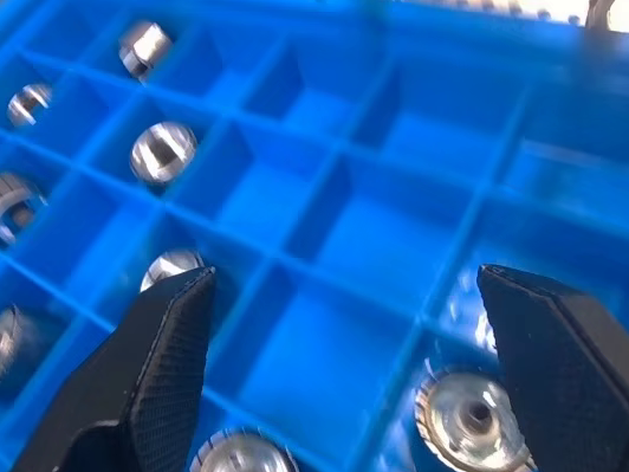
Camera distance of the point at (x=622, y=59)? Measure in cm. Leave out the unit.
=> 15.3
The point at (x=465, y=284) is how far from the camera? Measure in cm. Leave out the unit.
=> 17.2
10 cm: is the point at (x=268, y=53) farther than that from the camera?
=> Yes.
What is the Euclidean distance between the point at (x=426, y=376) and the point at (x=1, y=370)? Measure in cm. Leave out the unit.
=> 16.8
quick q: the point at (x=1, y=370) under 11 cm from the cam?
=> No.
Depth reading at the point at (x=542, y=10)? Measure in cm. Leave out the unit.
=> 24.2
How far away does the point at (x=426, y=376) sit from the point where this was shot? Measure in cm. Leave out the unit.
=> 15.6
